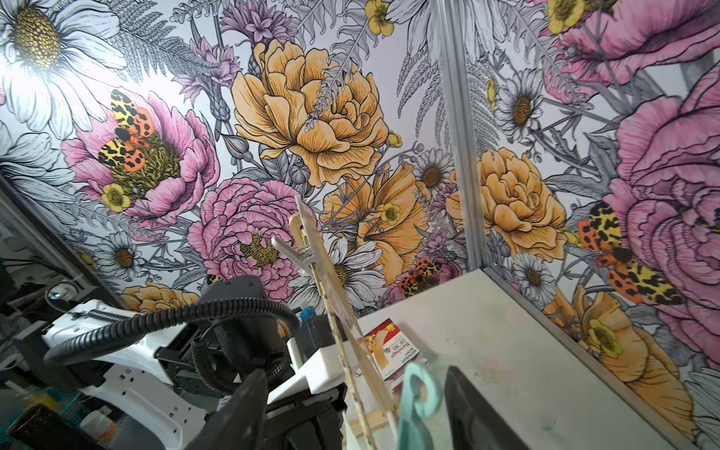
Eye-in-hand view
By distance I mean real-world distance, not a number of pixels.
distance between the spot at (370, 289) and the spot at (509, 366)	15.5 inches
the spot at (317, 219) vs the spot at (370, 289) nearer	the spot at (317, 219)
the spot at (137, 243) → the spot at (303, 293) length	17.1 inches
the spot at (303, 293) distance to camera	29.7 inches
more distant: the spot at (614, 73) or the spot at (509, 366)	the spot at (509, 366)
